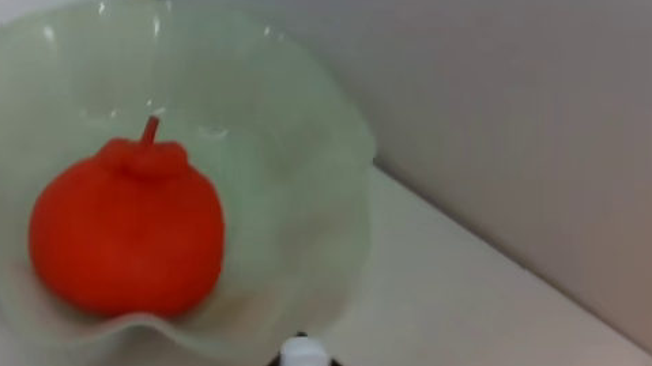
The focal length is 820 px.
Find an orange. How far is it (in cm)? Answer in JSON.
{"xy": [128, 233], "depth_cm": 34.6}
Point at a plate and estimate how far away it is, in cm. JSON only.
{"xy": [278, 104], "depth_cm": 44.6}
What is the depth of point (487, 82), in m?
0.40
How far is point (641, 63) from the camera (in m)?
0.35
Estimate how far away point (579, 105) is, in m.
0.38
